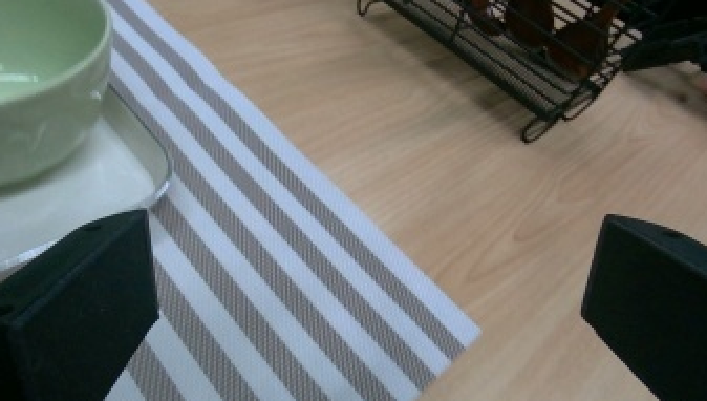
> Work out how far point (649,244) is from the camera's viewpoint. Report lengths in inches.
around 3.2 inches
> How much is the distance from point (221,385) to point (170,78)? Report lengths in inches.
around 7.9 inches
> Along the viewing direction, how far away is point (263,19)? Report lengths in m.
around 0.368 meters
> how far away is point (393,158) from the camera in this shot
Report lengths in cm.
around 29.6 centimeters
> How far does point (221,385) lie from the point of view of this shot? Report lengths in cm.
around 17.6 centimeters
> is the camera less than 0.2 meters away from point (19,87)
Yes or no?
no
